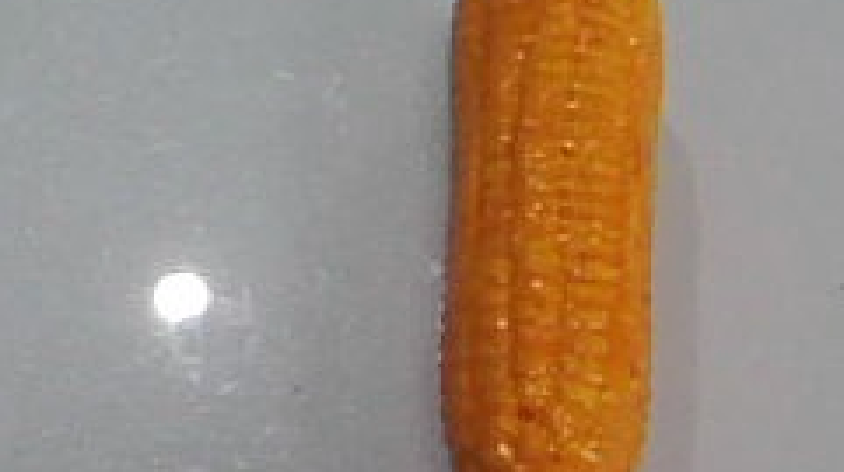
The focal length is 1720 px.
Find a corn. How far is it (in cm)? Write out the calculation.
Pixel: (555, 26)
Opposite edges: (449, 250), (649, 257)
Apparent span = sqrt((649 - 449)^2 + (257 - 250)^2) = 200 px
Real span ≈ 3.7 cm
Distance from the camera = focal length * real span / apparent span = 1720 * 3.7 / 200 = 31.8 cm
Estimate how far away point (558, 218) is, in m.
0.317
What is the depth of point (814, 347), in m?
0.346
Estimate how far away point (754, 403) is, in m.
0.339
